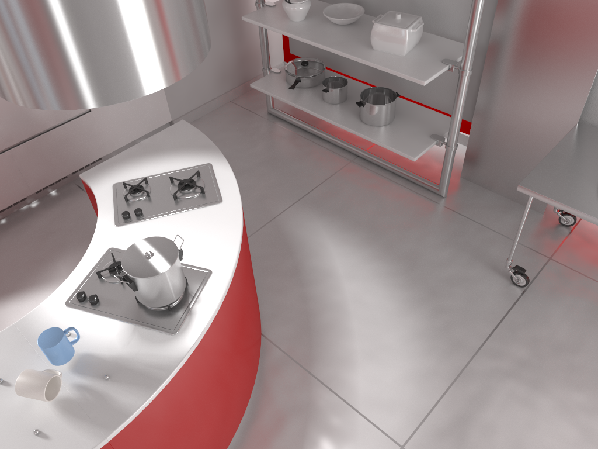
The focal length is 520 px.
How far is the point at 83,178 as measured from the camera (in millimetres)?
2391

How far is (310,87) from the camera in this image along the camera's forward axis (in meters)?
3.83

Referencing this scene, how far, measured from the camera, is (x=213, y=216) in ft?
7.08

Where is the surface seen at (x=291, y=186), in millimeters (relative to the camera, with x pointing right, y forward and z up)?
(-52, 3662, 270)

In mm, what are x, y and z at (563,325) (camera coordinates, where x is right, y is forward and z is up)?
(1388, 2720, -532)

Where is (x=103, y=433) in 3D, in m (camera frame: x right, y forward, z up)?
(-0.57, 1.50, -0.61)

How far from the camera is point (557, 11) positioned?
2624 mm

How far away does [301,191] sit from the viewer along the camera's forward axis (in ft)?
11.9

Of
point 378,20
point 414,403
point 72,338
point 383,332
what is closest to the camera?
point 72,338

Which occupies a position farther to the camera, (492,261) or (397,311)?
(492,261)

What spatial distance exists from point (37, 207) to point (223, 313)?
2374mm

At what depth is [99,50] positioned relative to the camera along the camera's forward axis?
124 centimetres

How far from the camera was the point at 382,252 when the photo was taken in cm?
316

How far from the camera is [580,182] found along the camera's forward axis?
250cm

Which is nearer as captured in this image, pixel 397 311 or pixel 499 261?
pixel 397 311

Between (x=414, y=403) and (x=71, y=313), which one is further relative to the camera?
(x=414, y=403)

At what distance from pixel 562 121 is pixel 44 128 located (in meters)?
3.22

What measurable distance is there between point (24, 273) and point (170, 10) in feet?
8.08

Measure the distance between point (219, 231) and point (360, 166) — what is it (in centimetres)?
191

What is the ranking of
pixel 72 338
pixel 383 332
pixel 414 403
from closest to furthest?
pixel 72 338, pixel 414 403, pixel 383 332

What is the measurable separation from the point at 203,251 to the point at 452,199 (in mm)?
2050

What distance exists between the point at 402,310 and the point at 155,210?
1.44m

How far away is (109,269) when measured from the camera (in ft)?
6.35
